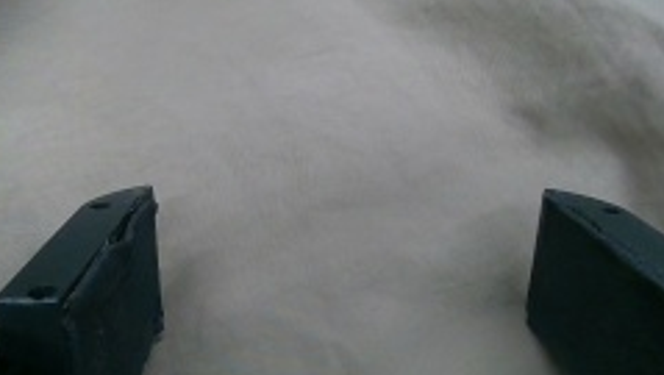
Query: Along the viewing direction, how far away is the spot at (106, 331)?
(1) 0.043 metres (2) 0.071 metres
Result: (2) 0.071 metres
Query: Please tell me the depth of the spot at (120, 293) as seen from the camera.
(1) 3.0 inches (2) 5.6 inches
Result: (1) 3.0 inches
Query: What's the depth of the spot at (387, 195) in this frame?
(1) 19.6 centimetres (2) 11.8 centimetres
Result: (2) 11.8 centimetres
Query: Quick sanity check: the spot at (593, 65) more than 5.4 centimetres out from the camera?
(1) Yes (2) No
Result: (1) Yes
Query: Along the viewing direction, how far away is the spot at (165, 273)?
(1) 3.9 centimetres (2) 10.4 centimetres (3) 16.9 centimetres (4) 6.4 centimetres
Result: (2) 10.4 centimetres
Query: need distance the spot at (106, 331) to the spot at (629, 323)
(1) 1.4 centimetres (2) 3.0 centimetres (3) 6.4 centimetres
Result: (3) 6.4 centimetres
